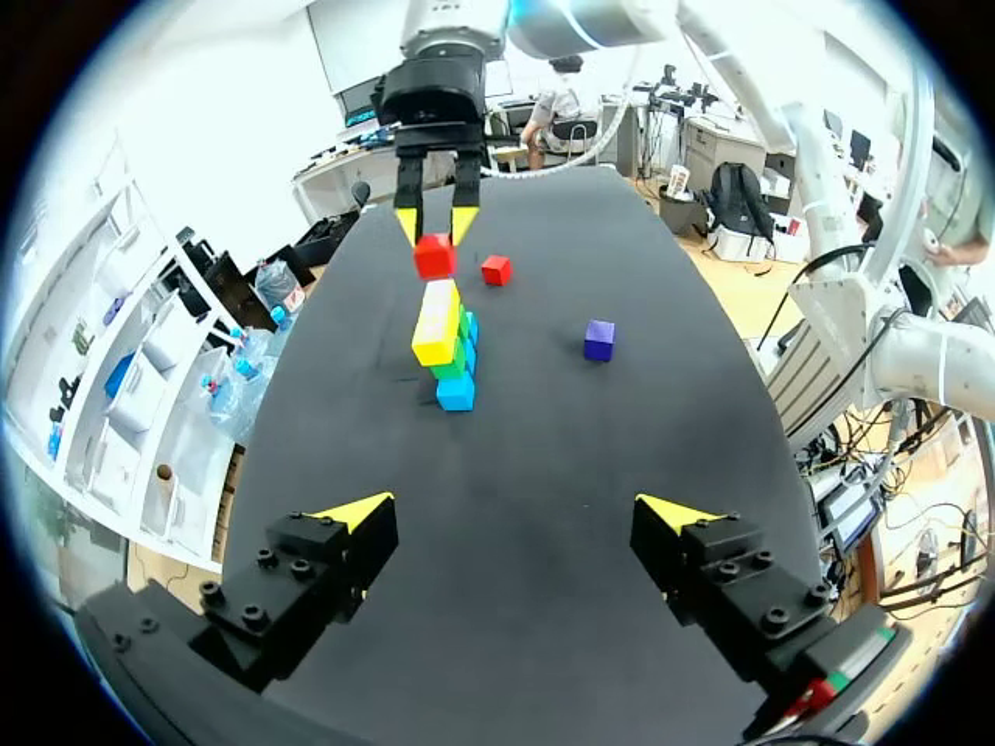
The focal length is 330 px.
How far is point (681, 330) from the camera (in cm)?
36.1
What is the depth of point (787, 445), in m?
0.25
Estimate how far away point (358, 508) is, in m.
0.09
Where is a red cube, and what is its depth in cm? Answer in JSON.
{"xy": [432, 252], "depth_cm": 25.4}
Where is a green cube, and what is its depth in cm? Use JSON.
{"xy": [443, 372], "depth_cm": 31.5}
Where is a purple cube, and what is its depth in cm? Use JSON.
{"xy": [599, 341], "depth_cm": 33.0}
